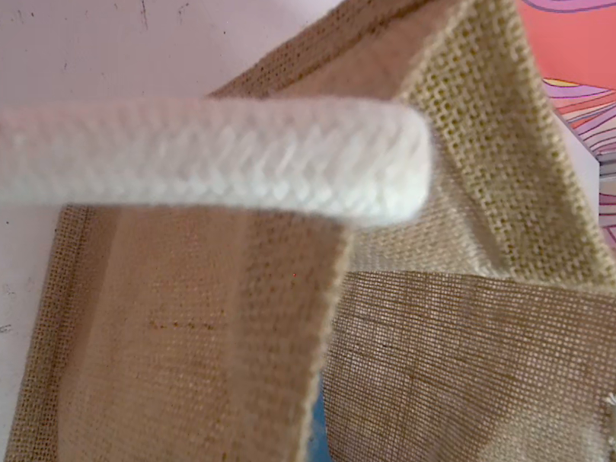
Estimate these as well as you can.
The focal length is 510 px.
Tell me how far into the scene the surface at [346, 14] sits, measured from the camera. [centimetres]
9.9 centimetres
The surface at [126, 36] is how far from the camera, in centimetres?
28.7 centimetres
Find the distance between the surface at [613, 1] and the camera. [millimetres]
616 millimetres
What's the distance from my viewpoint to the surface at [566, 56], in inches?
27.8 inches
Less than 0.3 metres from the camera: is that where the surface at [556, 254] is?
yes
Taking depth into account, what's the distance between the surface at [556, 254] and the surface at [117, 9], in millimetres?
263 millimetres
